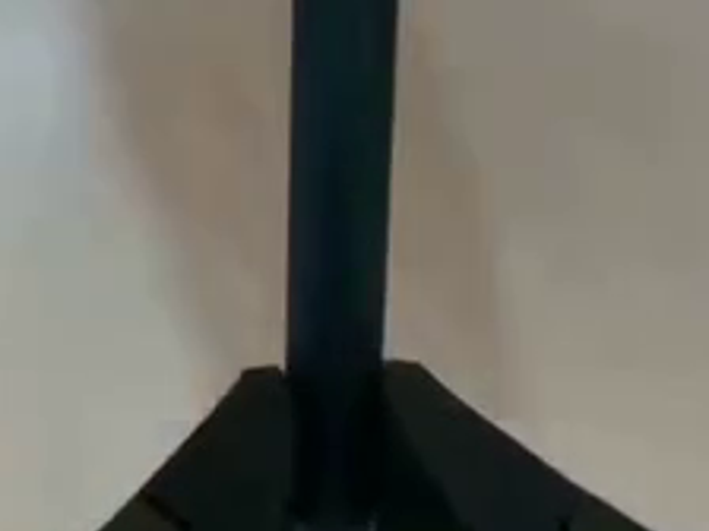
Query: How far away from the viewer does point x=492, y=308 sit?
Result: Approximately 0.150 meters
Query: what is distance of point x=707, y=45 to the camera
Result: Approximately 0.137 meters
Query: Looking at this photo, what's the depth of point x=371, y=115?
Result: Approximately 0.092 meters
Query: depth of point x=678, y=23
Result: Approximately 0.136 meters
Query: What's the depth of point x=672, y=213 in this frame?
Result: Approximately 0.145 meters
Query: Estimate depth: point x=80, y=475.
Result: Approximately 0.162 meters
Query: How far is point x=305, y=355 from me, looking through this camera?
Result: Approximately 0.098 meters
Query: How much is the distance from point x=678, y=23 to point x=80, y=475?
Result: Approximately 0.111 meters
